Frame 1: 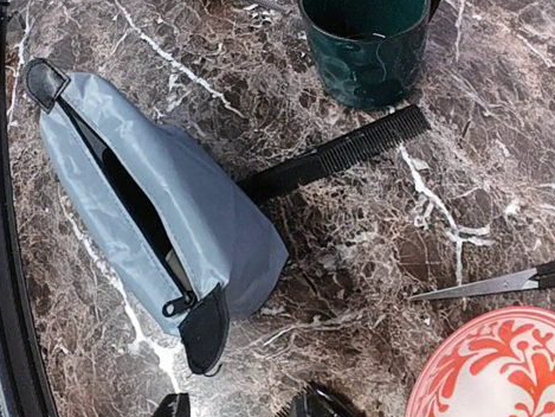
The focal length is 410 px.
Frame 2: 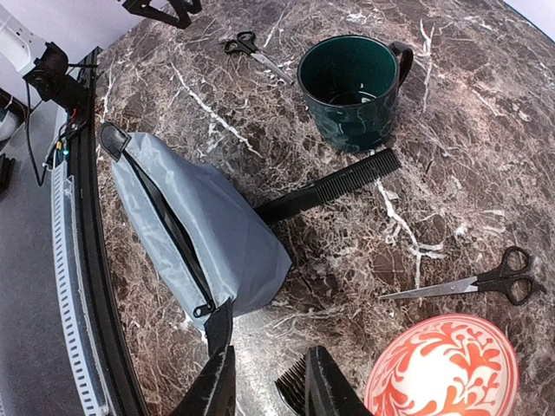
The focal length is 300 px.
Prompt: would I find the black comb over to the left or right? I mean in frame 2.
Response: Right.

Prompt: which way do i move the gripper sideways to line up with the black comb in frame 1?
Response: Right.

